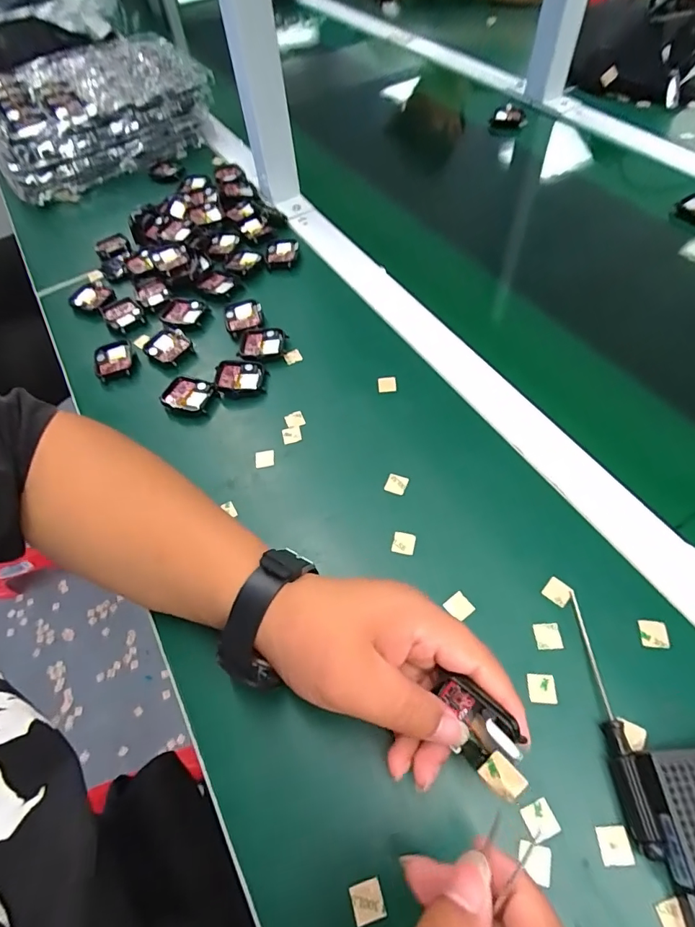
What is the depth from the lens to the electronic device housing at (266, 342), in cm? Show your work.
Edge pixels: (239, 344), (287, 344)
Physical size parallel to the image plane ≈ 4.6 cm
Size in pixels = 287 - 239 = 48 px
Focal length ≈ 460 px
Distance from the camera = focal length × physical size / size in pixels = 460 × 4.6 / 48 = 44.1 cm
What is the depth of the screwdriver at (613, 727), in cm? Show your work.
Edge pixels: (575, 593), (634, 843)
Physical size parallel to the image plane ≈ 14.7 cm
Size in pixels = √((634 - 575)² + (843 - 593)²) = 257 px
Distance from the camera = focal length × physical size / size in pixels = 460 × 14.7 / 257 = 26.3 cm
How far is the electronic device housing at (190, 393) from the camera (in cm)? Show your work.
Edge pixels: (161, 395), (214, 395)
Physical size parallel to the image plane ≈ 4.8 cm
Size in pixels = 214 - 161 = 53 px
Distance from the camera = focal length × physical size / size in pixels = 460 × 4.8 / 53 = 41.7 cm
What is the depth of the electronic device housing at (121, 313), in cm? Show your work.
Edge pixels: (107, 325), (141, 307)
Physical size parallel to the image plane ≈ 4.2 cm
Size in pixels = √((141 - 107)² + (325 - 307)²) = 38 px
Distance from the camera = focal length × physical size / size in pixels = 460 × 4.2 / 38 = 50.8 cm
